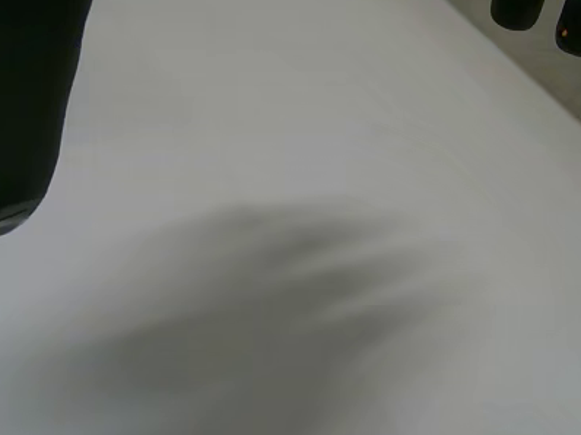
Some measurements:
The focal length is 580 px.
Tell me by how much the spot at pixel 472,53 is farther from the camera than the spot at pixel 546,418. 14.7 inches
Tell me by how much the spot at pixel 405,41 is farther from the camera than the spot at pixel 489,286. 8.8 inches
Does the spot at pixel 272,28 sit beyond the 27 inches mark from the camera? no
